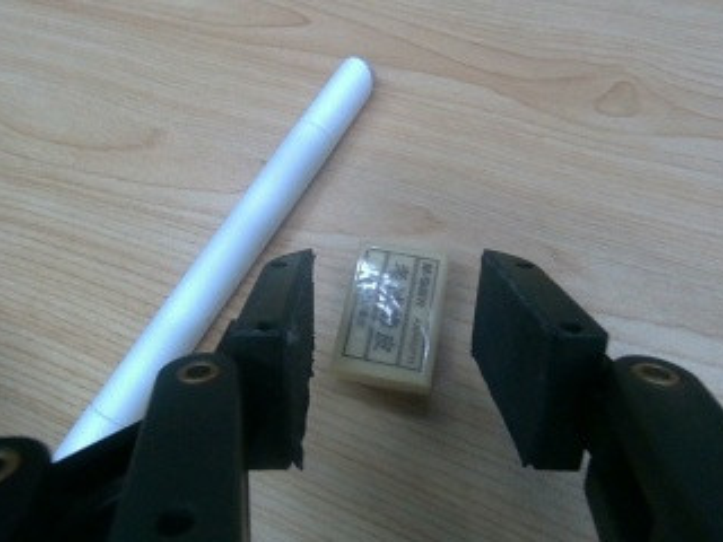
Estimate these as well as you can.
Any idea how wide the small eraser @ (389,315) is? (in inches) 0.8 inches
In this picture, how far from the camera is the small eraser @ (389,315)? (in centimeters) 11.2 centimeters
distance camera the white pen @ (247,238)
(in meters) 0.127 meters
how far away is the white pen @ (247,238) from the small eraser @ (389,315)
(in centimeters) 4.3 centimeters
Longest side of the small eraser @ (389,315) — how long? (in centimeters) 3.3 centimeters
